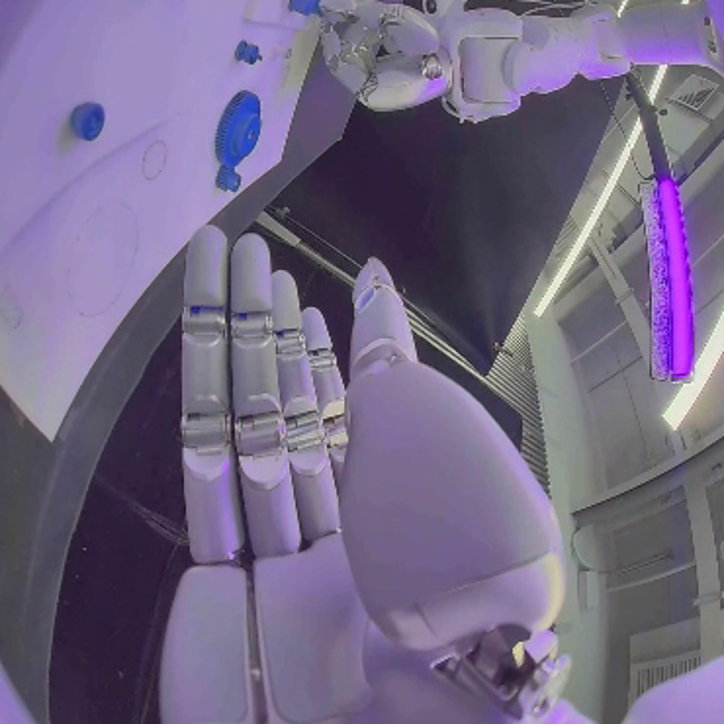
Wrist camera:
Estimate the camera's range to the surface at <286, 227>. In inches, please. about 39.1 inches
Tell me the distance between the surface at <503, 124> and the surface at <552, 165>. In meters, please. about 0.320 meters
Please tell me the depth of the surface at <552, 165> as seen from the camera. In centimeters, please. about 93.0 centimeters
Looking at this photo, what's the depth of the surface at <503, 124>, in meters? about 0.866 meters
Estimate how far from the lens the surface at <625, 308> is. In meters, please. about 1.577 meters
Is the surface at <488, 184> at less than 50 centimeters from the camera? no
